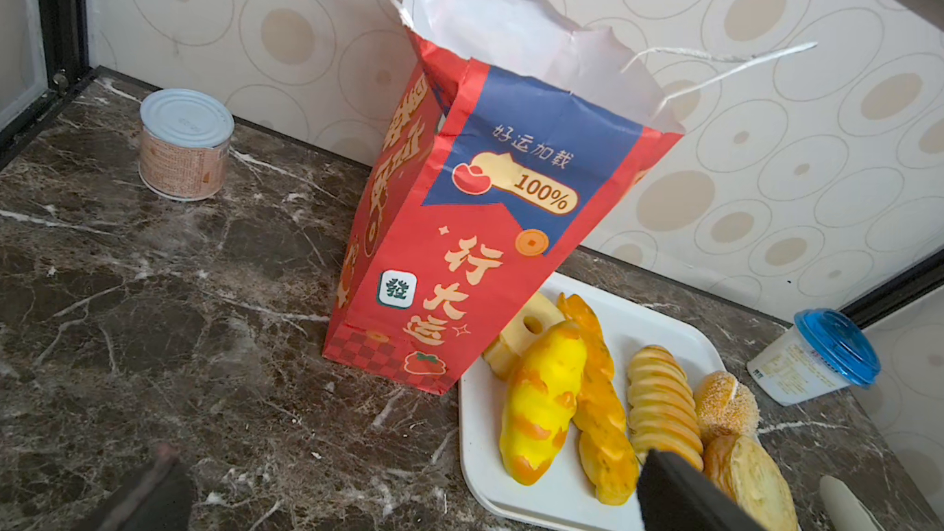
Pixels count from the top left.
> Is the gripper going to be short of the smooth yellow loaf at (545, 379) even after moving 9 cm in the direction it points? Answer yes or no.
yes
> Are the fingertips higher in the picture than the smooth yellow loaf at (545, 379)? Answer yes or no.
No.
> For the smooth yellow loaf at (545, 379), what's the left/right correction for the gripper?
Should be 108 mm right.
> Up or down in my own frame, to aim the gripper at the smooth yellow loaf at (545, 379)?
It's down.
